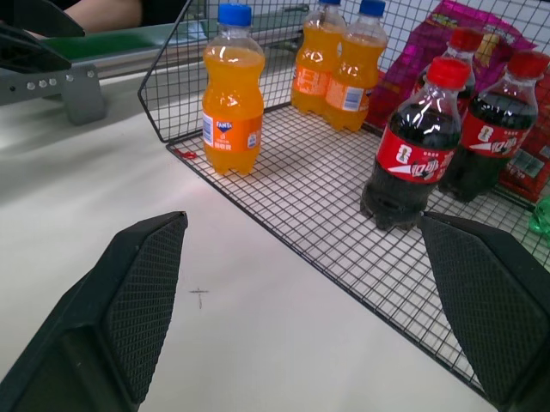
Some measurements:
Q: How far from the camera would you say the point at <243, 269> is? Tell me briefly.
A: The point at <243, 269> has a depth from the camera of 10.9 in.
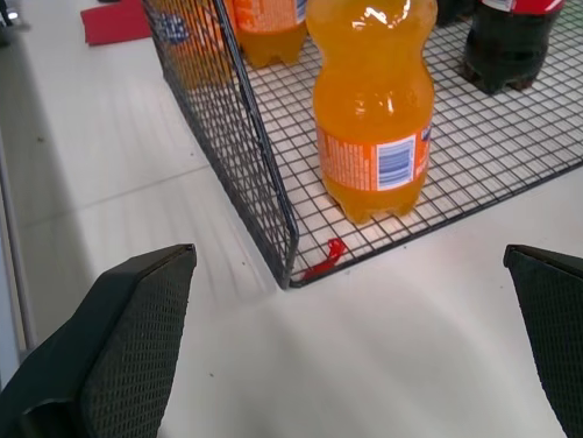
Q: How far from the camera would you say the point at <225, 336> is? Tell me briefly.
A: The point at <225, 336> has a depth from the camera of 9.2 in.
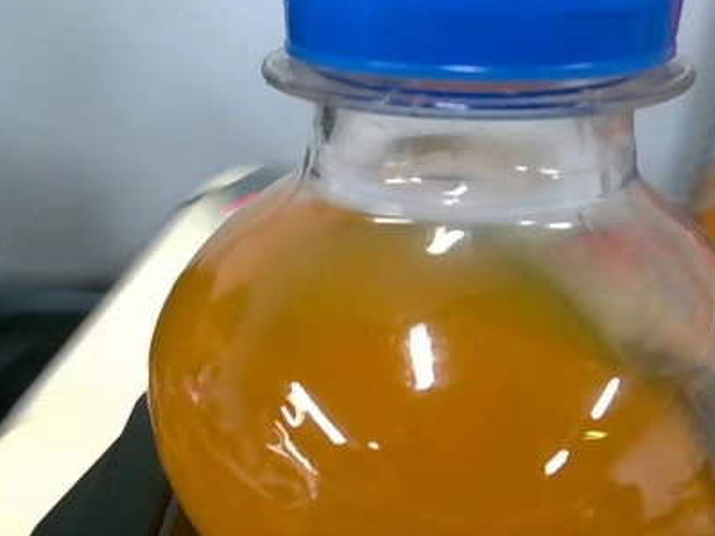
Q: How far from the camera would you say the point at <92, 483> is? Tell me briefly.
A: The point at <92, 483> has a depth from the camera of 2.7 in.
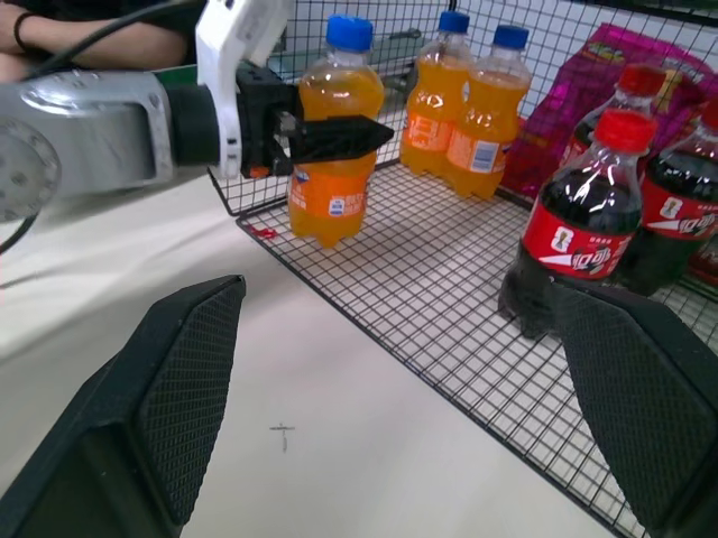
Q: How far from the camera would you say the point at <481, 493> is? Tell me briefly.
A: The point at <481, 493> has a depth from the camera of 9.0 in.
